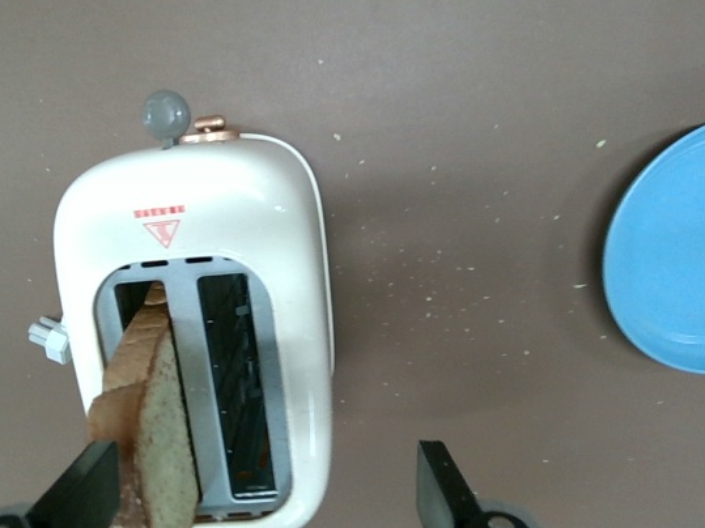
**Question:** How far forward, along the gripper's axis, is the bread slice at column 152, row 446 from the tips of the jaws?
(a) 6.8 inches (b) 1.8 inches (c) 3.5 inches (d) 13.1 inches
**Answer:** b

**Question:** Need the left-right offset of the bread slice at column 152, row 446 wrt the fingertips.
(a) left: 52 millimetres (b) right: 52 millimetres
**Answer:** a

